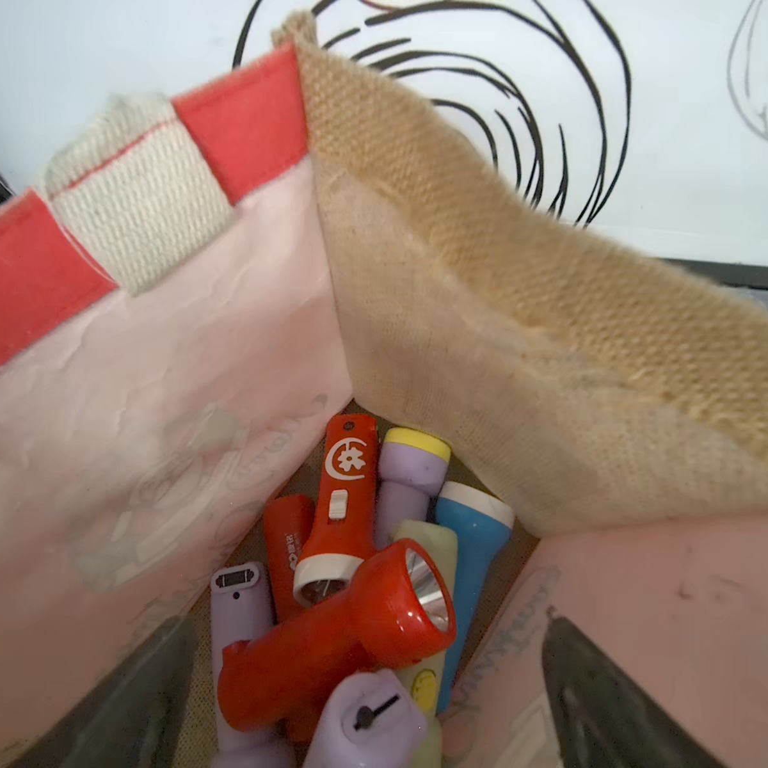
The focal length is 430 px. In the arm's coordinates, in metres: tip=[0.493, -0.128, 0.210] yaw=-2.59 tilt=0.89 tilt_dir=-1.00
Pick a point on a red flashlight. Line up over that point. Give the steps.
Red flashlight: pixel (386, 622)
Where the gripper would land: (374, 614)
Offset right in the picture ≈ 0.005 m
Offset up in the picture ≈ -0.003 m
Picture right, in the arm's axes = (cos(yaw), sin(yaw)) = (cos(-2.59), sin(-2.59)) = (-0.852, -0.524)
Picture up, in the arm's axes = (-sin(yaw), cos(yaw)) = (0.524, -0.852)
Move = offset right · picture right + offset up · picture up = 0.005 · (-0.852, -0.524) + (-0.003) · (0.524, -0.852) = (-0.006, 0.000) m
New position = tip + move = (0.493, -0.128) + (-0.006, 0.000) = (0.487, -0.128) m
Distance to move = √((-0.006)² + 0.000²) = 0.006 m
Lined up before the move (within 0.02 m)? 0.006 < 0.02, so yes
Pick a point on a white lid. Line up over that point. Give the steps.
White lid: pixel (455, 491)
Where the gripper would land: (374, 614)
Offset right in the picture ≈ 0.049 m
Offset up in the picture ≈ 0.060 m
Picture right, in the arm's axes = (cos(yaw), sin(yaw)) = (cos(-2.59), sin(-2.59)) = (-0.852, -0.524)
Picture up, in the arm's axes = (-sin(yaw), cos(yaw)) = (0.524, -0.852)
Move = offset right · picture right + offset up · picture up = 0.049 · (-0.852, -0.524) + 0.060 · (0.524, -0.852) = (-0.010, -0.077) m
New position = tip + move = (0.493, -0.128) + (-0.010, -0.077) = (0.483, -0.205) m
Distance to move = √((-0.010)² + (-0.077)²) = 0.078 m
Lined up before the move (within 0.02 m)? 0.078 ≥ 0.02, so no
